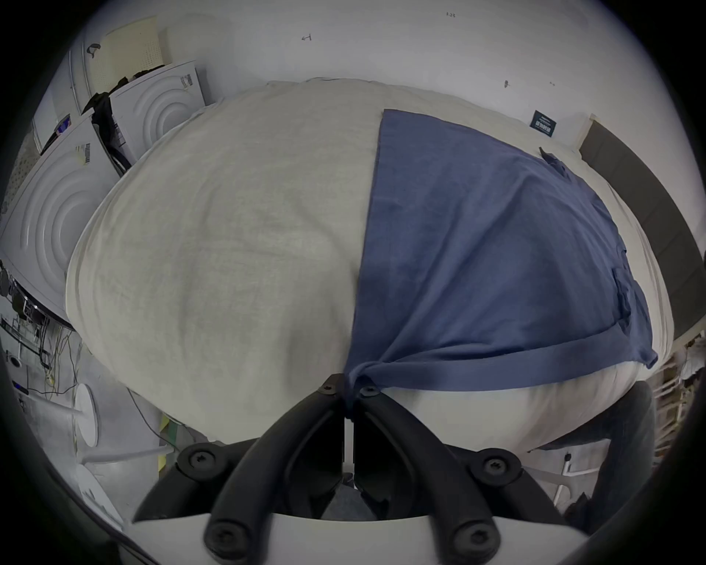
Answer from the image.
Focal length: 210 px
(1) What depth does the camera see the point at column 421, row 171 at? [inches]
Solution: 8.8 in
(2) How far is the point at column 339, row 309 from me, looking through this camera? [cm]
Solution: 14.6 cm
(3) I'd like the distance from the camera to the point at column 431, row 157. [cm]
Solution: 24.4 cm
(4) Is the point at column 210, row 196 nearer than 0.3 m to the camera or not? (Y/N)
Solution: Y
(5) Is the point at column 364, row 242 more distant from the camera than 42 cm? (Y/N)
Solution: N
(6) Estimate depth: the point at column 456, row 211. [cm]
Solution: 19.3 cm
